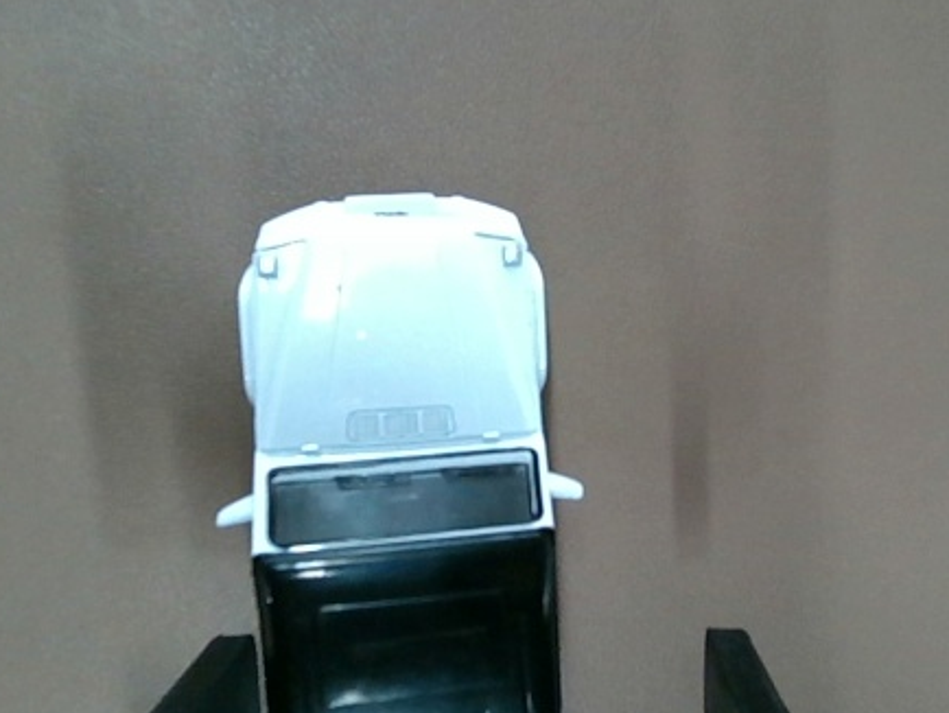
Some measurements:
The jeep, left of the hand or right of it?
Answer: Left.
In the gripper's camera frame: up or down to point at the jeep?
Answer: Up.
